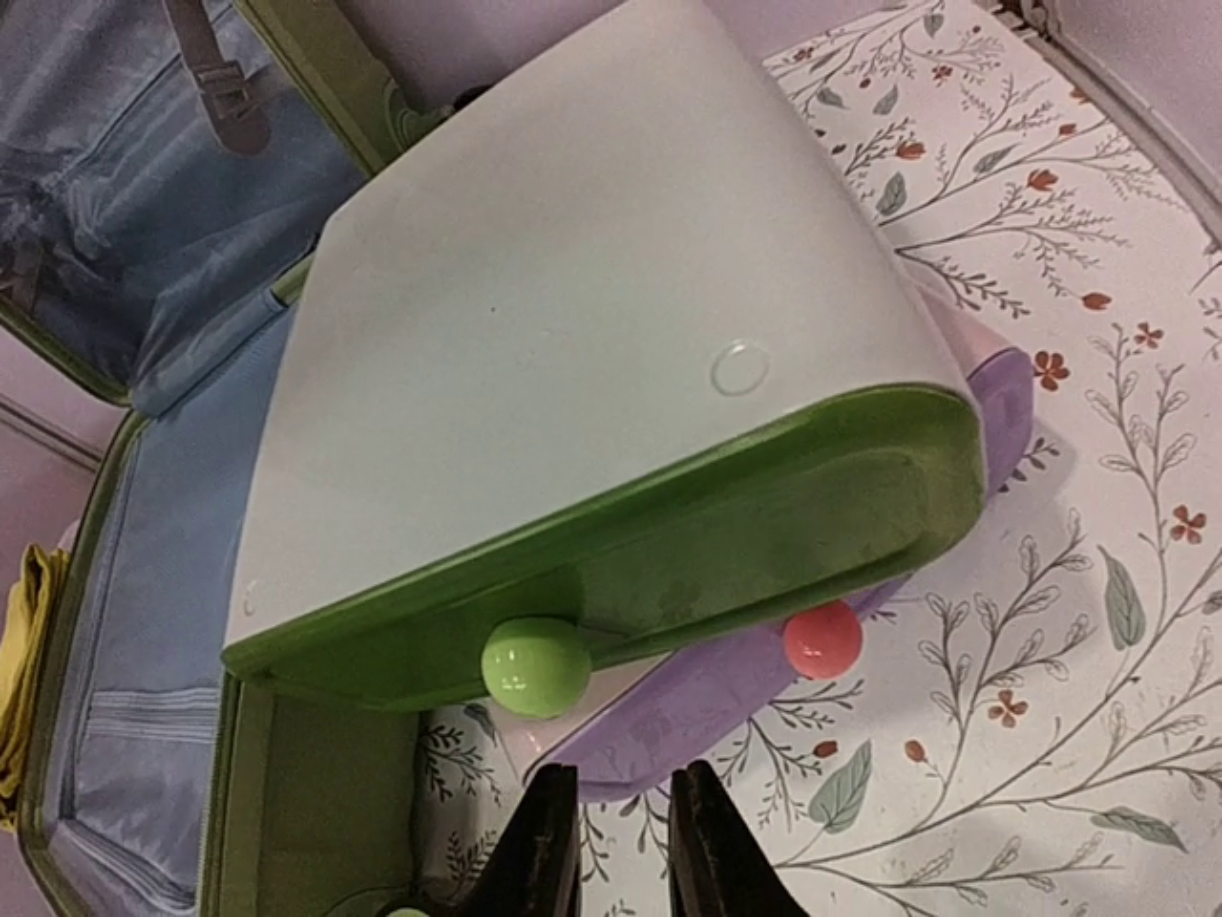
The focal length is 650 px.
> Which vertical edge of the picture, right or left, is nearest to the pink knob at column 823, row 635?
right
> In a mirrored copy of this image, which would be further right, the green knob at column 537, row 663 or the pink knob at column 823, row 635?
the green knob
